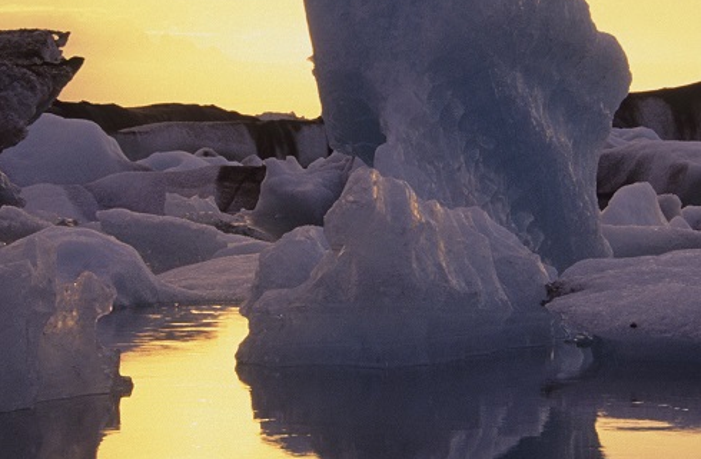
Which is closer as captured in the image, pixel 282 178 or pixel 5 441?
pixel 5 441

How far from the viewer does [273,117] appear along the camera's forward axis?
118ft

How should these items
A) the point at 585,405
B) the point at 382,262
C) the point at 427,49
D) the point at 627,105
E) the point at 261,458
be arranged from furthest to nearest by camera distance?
the point at 627,105 → the point at 427,49 → the point at 382,262 → the point at 585,405 → the point at 261,458

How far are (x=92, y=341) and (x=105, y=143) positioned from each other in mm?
16132

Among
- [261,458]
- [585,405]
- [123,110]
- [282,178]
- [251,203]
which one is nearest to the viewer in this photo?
[261,458]

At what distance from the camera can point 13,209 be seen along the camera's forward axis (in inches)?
497

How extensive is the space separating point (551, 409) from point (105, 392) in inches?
50.2

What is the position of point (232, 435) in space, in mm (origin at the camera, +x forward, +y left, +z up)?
(3747, 274, -482)

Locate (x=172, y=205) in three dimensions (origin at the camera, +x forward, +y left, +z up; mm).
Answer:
(15787, 1728, 235)

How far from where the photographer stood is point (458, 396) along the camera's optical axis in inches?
177

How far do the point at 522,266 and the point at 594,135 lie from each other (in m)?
2.61

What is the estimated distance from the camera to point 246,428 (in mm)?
3868

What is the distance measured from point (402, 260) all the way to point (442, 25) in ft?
8.65

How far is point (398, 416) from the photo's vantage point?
4036 millimetres

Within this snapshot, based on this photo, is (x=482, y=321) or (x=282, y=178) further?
(x=282, y=178)

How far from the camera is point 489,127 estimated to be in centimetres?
789

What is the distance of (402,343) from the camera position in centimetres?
537

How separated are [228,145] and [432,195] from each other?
25541 mm

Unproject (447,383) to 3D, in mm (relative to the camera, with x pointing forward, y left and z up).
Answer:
(4820, -293, -470)

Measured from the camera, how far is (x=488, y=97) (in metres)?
7.77

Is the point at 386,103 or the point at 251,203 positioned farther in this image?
the point at 251,203

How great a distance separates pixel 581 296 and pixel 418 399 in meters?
1.98

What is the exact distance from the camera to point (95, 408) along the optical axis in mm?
4243
